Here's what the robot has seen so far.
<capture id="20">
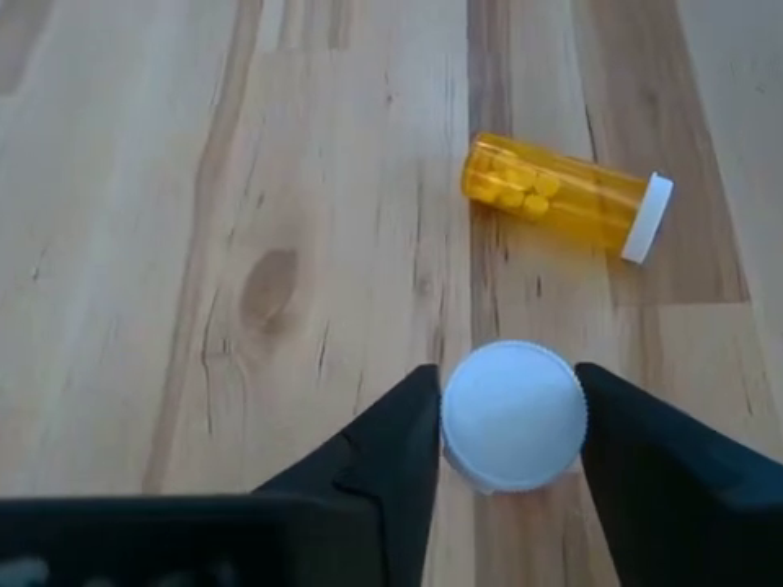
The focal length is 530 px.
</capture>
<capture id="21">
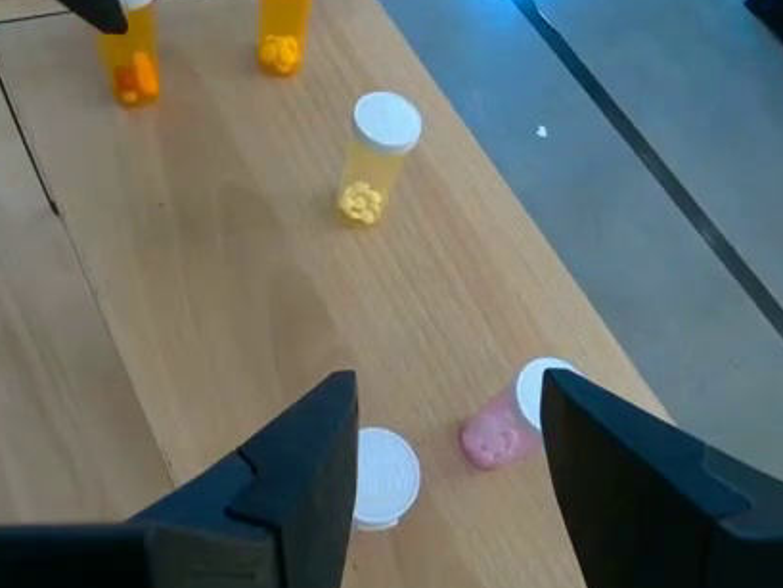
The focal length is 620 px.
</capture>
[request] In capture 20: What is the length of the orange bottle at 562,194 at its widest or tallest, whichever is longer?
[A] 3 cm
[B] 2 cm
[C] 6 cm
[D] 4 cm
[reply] C
